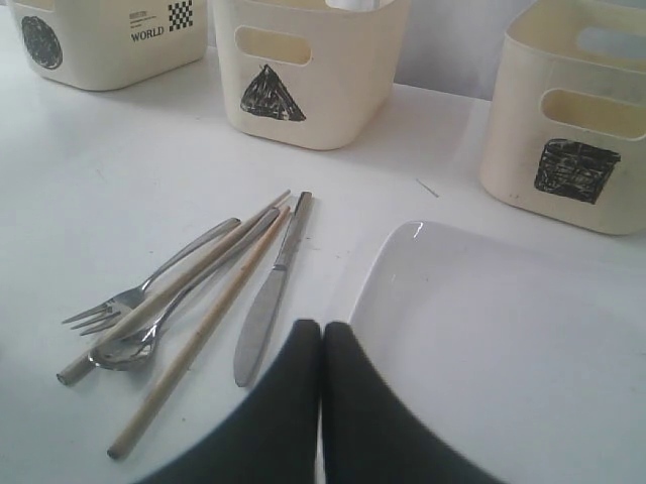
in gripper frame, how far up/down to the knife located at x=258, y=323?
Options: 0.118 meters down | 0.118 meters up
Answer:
0.118 meters down
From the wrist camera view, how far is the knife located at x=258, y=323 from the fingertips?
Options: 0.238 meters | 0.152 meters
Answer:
0.238 meters
